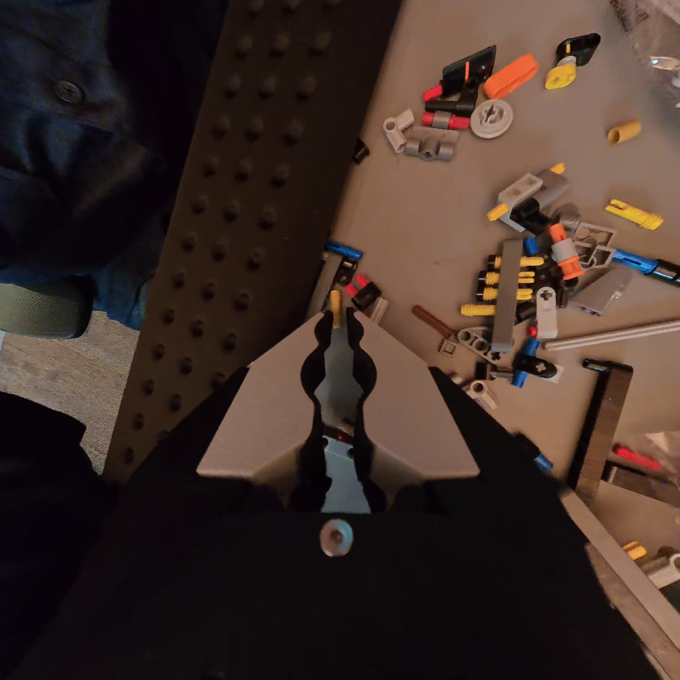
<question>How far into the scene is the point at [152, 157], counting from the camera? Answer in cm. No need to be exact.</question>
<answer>Around 22 cm.</answer>
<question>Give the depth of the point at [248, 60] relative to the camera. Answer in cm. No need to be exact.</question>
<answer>It's roughly 15 cm from the lens.</answer>
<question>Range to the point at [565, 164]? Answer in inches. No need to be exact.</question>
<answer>Looks like 5 in.</answer>
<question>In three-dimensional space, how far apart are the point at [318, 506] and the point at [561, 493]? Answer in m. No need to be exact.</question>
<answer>~0.12 m</answer>
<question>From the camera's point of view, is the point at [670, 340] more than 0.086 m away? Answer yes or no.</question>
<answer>Yes</answer>
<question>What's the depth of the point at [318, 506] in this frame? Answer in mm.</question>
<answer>159 mm from the camera.</answer>
